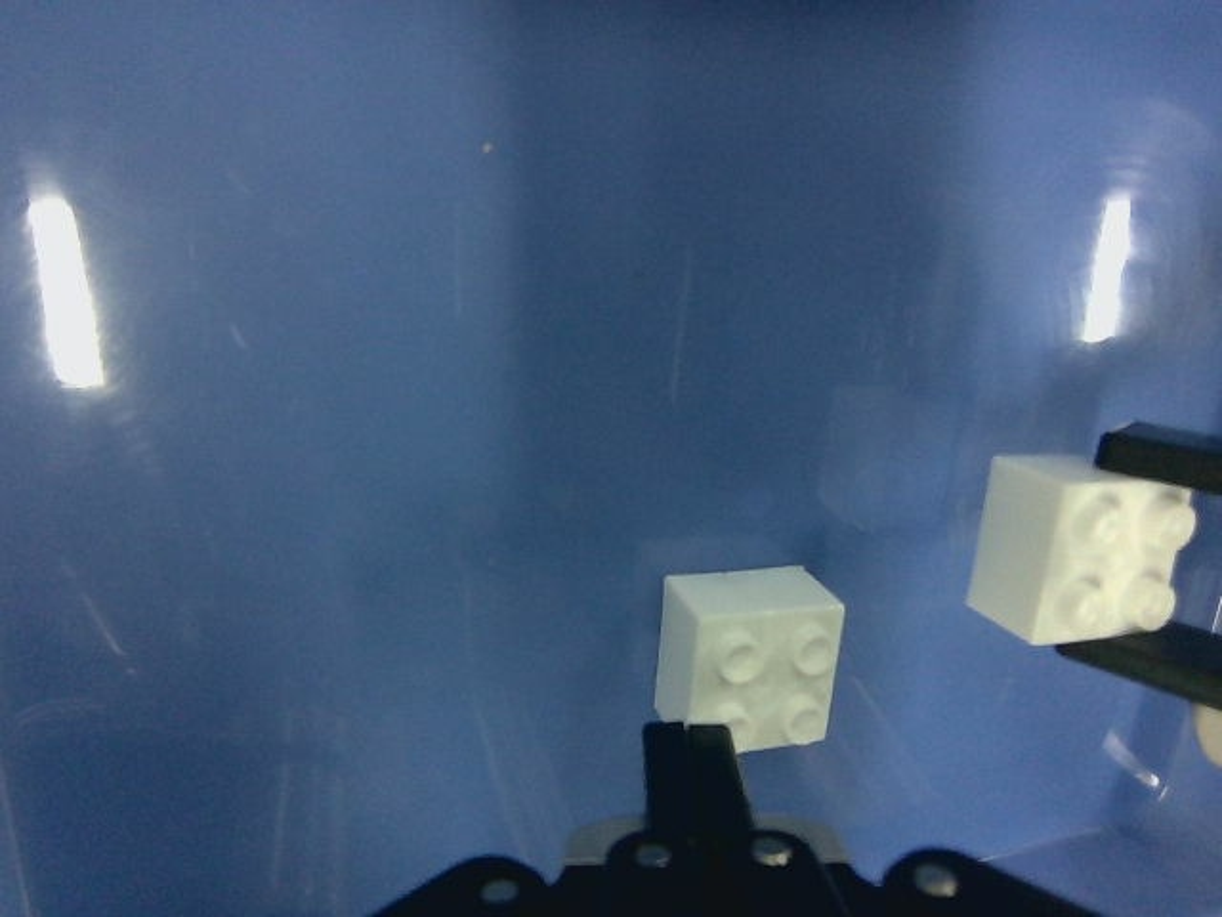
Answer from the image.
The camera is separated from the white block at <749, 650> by 17.2 centimeters.
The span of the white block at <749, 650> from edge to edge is 3.6 centimeters.
